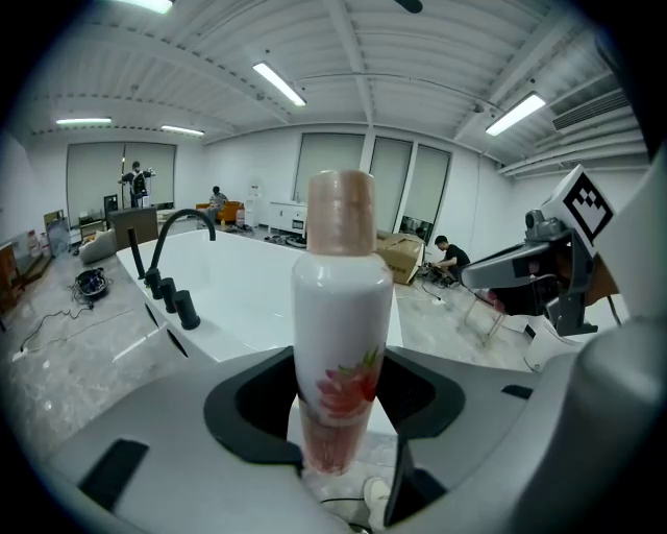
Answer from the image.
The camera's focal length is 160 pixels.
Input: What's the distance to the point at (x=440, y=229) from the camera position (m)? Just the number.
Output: 3.0
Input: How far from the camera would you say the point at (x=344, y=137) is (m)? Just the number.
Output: 2.9
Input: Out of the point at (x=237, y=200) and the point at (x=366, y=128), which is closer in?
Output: point at (x=366, y=128)
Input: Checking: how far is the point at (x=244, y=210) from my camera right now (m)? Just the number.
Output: 3.9
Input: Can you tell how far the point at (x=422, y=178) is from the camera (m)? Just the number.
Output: 2.8
